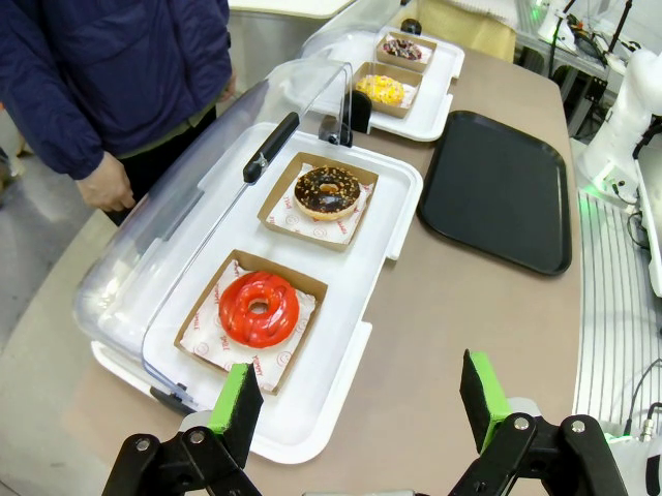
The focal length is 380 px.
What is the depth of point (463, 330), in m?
0.451
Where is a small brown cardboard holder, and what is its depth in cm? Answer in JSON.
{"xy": [249, 262], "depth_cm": 45.5}
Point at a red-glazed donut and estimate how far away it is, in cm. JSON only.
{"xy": [253, 330], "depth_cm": 39.5}
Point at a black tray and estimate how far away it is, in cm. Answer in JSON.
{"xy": [494, 191], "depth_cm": 58.9}
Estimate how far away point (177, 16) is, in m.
0.481
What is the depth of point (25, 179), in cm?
169.8
